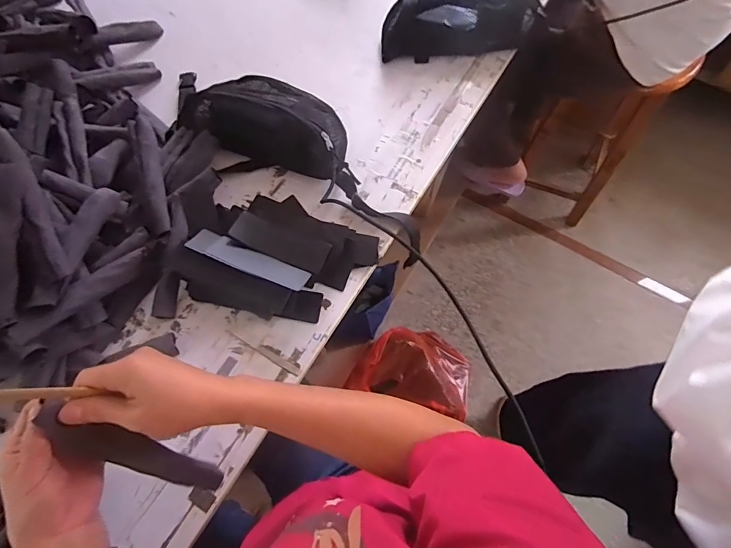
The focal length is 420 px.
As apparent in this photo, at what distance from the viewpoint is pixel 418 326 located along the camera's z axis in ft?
4.575

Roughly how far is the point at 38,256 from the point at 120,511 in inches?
13.00

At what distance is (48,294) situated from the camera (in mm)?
538

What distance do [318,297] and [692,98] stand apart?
4.205 ft

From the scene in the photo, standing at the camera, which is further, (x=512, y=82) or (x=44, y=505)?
(x=512, y=82)

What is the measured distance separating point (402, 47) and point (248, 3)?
1.112 ft

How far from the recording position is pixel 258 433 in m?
0.560

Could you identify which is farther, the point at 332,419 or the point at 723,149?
the point at 723,149

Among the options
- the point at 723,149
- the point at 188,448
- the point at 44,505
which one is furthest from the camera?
the point at 723,149

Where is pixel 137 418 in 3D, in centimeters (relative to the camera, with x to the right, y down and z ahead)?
(-18.6, 11.8, 34.7)

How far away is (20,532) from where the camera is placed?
0.335 meters

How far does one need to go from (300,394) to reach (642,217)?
4.500 ft

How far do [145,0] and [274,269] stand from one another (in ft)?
2.103

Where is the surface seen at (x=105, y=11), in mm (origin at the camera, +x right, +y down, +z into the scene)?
(-481, -487, 785)

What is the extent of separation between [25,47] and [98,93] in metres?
0.104

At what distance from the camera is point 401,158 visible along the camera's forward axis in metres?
0.698

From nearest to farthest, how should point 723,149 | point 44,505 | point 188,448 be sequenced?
point 44,505
point 188,448
point 723,149

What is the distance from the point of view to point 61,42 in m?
0.654

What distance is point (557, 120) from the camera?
46.83 inches

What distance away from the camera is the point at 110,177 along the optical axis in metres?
0.639

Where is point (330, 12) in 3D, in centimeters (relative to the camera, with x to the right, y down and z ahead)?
(-6.8, -50.4, 81.7)

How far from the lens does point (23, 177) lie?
505 millimetres

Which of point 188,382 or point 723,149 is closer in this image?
point 188,382
